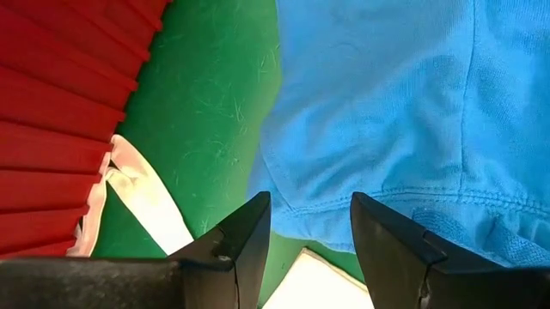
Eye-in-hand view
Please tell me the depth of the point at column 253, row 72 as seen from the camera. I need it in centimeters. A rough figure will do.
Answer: 26 centimeters
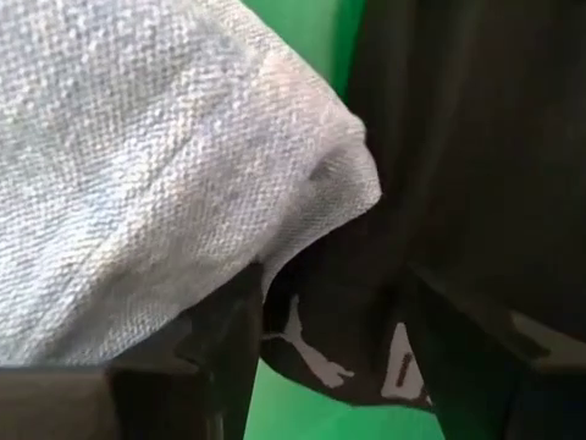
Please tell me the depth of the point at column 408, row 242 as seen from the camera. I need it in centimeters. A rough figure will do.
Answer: 12 centimeters
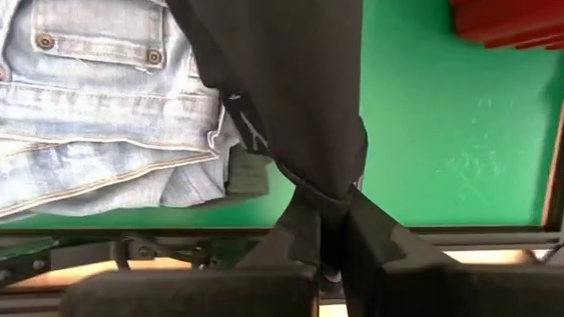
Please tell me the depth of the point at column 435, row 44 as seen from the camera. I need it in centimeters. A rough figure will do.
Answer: 31 centimeters
